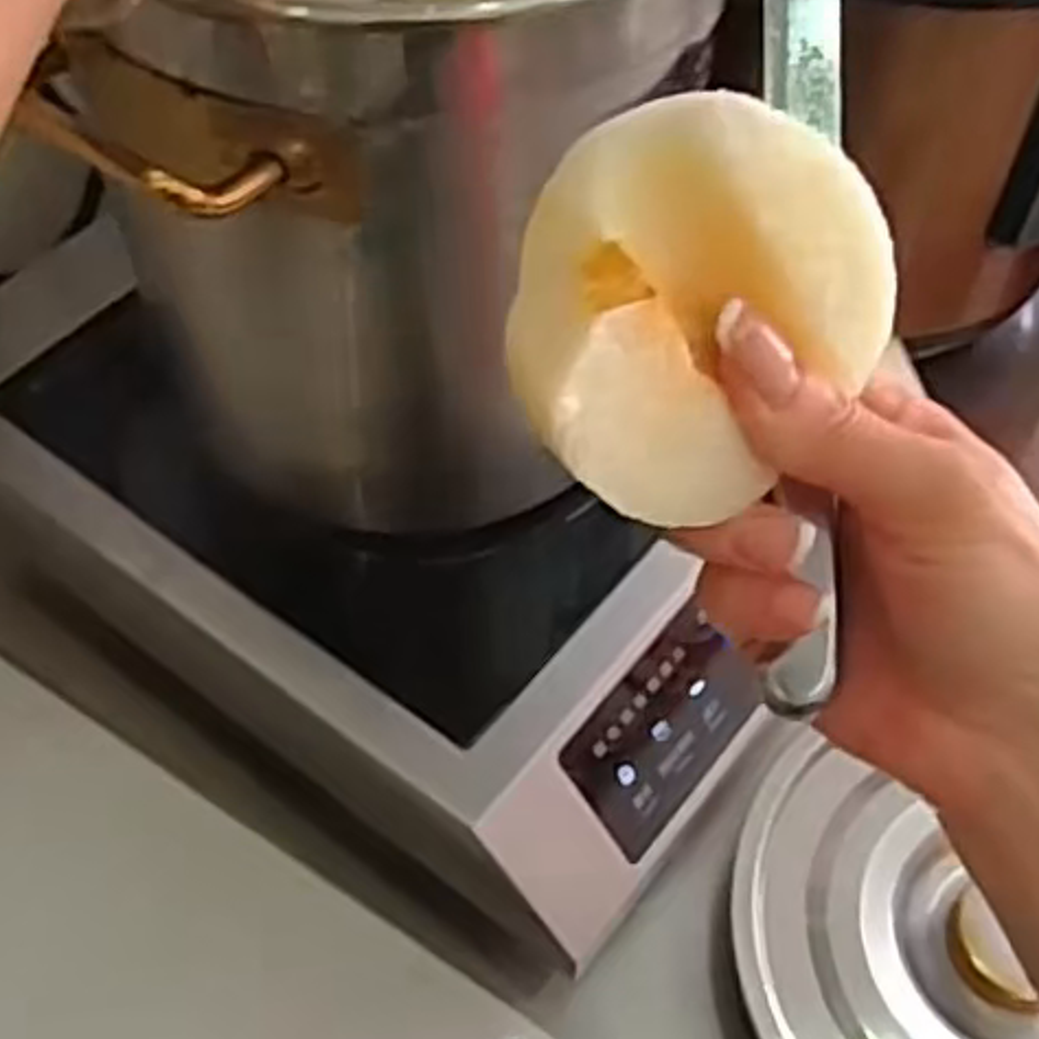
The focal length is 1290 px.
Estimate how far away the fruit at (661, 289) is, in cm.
24.9
